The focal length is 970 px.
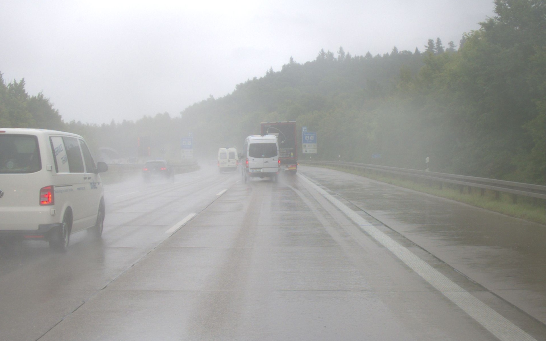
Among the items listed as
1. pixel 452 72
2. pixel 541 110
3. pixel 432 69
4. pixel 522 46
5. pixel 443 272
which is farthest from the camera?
pixel 432 69

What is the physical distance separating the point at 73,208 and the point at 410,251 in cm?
515

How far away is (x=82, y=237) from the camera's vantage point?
1296 cm

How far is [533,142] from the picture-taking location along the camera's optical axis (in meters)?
42.5

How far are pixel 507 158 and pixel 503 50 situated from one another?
502 centimetres

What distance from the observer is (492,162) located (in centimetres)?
4846

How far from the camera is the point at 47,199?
1307 centimetres

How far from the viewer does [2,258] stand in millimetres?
12767

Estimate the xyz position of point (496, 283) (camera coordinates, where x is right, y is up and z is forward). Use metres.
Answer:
(2.62, -1.35, 11.35)

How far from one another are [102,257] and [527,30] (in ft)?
111

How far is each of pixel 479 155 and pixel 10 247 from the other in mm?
39137

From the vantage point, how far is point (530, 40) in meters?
43.6

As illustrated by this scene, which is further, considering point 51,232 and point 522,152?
point 522,152

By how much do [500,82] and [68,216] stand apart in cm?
3345

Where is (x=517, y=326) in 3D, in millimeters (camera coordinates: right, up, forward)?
(2147, -1376, 8473)

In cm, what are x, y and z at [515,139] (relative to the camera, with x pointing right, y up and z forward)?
(1103, 123, 4392)

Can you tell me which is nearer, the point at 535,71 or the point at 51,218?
the point at 51,218

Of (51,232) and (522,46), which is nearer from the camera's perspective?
(51,232)

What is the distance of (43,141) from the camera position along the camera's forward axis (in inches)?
527

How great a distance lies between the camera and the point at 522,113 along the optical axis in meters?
43.4

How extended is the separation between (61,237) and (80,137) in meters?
3.27

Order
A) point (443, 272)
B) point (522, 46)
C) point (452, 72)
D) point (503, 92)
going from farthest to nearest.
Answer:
point (452, 72)
point (503, 92)
point (522, 46)
point (443, 272)

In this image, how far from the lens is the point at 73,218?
48.0 feet
